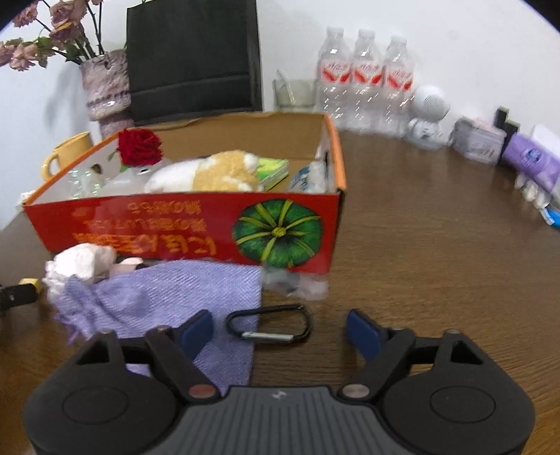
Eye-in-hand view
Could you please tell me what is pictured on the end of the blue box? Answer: The box is red rather than blue, and its end shows a round green leaf-like design.
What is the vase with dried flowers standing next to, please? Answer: A black upright panel
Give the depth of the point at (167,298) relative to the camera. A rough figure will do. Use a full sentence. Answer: In camera coordinates, the point at (167,298) has a depth of 6 inches.
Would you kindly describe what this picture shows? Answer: A dark wooden table holds an open red box of assorted items, a purple cloth and a small dark oval object, with clear bottles and other things at the back and black gripper parts in the foreground.
